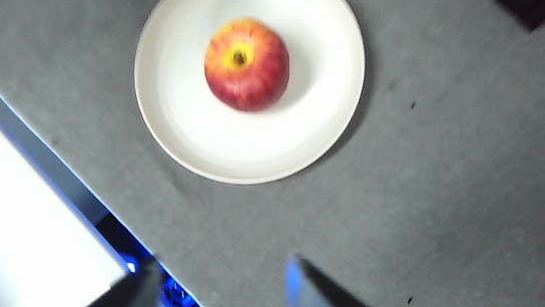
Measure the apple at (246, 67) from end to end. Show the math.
True size ~ 7.3 cm
Edge pixels: (246, 18), (246, 110)
Apparent size = 110 - 18 = 92 px
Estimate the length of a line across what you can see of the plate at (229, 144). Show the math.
True size ~ 20.2 cm
Edge pixels: (134, 69), (364, 69)
Apparent size = 364 - 134 = 230 px
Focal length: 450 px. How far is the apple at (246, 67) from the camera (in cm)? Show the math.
Depth = focal length * true size / apparent size = 450 * 7.3 / 92 = 35.7 cm
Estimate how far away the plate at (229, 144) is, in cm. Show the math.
Depth = focal length * true size / apparent size = 450 * 20.2 / 230 = 39.5 cm
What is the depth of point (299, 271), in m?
0.127
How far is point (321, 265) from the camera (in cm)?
38.8
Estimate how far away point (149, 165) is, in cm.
41.7
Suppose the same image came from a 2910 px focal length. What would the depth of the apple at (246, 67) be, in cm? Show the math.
Depth = focal length * true size / apparent size = 2910 * 7.3 / 92 = 230.9 cm
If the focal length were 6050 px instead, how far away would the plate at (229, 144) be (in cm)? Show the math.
Depth = focal length * true size / apparent size = 6050 * 20.2 / 230 = 531.3 cm
